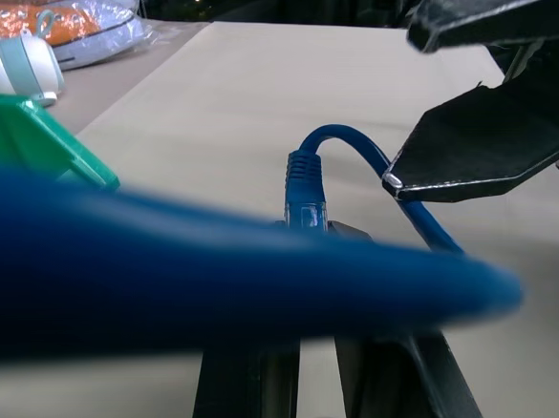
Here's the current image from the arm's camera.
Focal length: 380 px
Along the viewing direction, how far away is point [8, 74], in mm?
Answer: About 318mm from the camera.
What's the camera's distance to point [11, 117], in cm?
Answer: Approximately 19.0cm.
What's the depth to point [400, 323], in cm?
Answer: I'd say 7.1cm.
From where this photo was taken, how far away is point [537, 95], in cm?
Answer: About 10.2cm.
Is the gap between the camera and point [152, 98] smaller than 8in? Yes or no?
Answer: no
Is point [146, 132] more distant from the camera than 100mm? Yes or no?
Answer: yes
